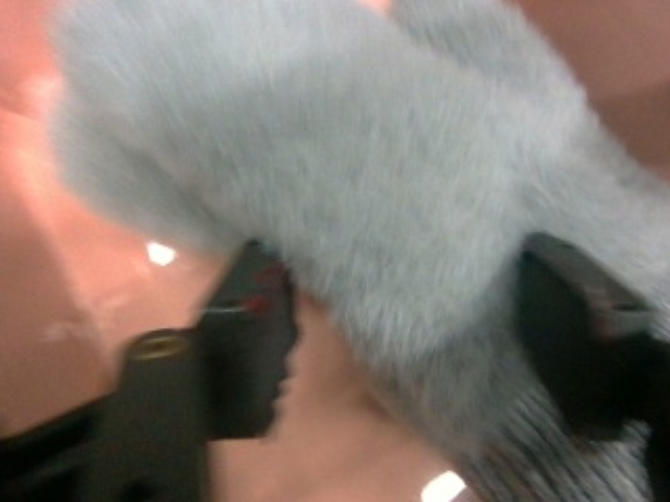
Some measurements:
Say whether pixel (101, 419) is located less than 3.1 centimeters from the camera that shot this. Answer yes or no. no
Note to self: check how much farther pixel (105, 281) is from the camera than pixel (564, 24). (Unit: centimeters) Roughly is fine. 3 centimeters
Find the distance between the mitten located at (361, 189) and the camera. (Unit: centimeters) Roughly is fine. 8 centimeters
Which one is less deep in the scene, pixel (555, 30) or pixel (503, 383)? pixel (503, 383)
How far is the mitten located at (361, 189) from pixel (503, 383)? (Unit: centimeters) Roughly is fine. 4 centimeters
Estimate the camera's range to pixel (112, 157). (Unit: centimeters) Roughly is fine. 9 centimeters
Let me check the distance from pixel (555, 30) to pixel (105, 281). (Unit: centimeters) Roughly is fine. 15 centimeters
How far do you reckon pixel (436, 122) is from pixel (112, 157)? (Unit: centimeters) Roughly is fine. 6 centimeters
